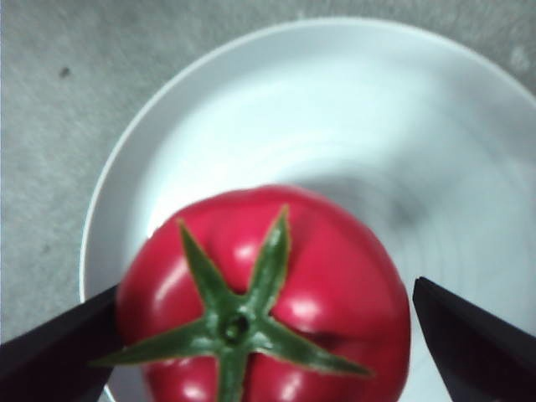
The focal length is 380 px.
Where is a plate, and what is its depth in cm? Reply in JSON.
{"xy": [382, 116], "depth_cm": 14.8}
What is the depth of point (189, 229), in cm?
9.0
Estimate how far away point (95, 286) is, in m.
0.14
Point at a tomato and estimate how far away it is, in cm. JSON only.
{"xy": [339, 297], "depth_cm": 8.3}
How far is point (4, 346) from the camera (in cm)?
8.2
